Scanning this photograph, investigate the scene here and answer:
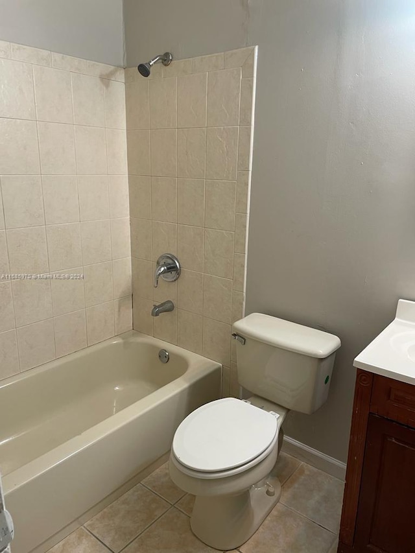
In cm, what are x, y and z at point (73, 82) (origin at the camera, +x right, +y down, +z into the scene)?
(-65, -94, 204)

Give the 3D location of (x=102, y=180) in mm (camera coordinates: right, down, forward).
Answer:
(-563, -516, 2264)

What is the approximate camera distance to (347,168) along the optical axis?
1619mm

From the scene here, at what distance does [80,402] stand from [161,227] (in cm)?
104

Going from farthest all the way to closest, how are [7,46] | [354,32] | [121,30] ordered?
[121,30] → [7,46] → [354,32]

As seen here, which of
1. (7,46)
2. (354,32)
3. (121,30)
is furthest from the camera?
(121,30)

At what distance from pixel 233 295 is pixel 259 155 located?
0.67 m

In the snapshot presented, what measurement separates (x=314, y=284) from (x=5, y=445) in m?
1.59

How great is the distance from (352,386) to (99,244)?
146cm

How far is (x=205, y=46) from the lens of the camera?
190cm

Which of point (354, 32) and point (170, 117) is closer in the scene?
point (354, 32)

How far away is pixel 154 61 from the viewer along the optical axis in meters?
1.96

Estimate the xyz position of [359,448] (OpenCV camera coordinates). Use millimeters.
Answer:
(476, 540, 1318)

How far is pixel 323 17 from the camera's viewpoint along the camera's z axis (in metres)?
1.56

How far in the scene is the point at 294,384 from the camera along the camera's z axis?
1.71 meters

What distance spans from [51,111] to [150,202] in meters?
0.65

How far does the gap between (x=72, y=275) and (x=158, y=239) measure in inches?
19.5

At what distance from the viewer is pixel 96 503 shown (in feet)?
5.56

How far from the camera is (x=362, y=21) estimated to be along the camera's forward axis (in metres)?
1.47

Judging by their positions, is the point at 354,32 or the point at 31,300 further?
the point at 31,300

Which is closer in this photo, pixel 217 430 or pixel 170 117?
pixel 217 430

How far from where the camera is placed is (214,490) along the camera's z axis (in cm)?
138

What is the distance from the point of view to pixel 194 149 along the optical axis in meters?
2.03
